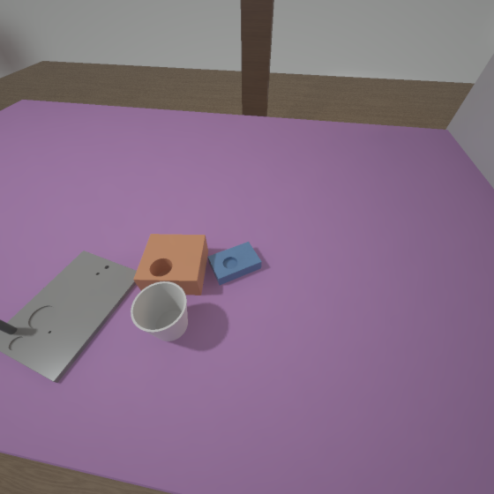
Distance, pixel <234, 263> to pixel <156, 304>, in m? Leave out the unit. 0.162
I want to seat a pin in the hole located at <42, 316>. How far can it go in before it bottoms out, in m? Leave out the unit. 0.004
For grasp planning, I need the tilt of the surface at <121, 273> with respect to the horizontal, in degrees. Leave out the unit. 0
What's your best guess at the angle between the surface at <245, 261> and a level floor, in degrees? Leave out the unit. 1
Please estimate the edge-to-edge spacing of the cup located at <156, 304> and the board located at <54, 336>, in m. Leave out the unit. 0.078
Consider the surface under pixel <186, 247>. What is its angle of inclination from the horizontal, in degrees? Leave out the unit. 0
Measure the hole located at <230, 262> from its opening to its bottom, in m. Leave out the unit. 0.009
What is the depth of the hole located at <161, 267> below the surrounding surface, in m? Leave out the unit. 0.040
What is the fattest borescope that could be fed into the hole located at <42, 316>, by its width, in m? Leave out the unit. 0.042
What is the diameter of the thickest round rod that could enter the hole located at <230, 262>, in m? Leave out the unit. 0.029
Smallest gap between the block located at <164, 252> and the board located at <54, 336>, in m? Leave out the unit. 0.012
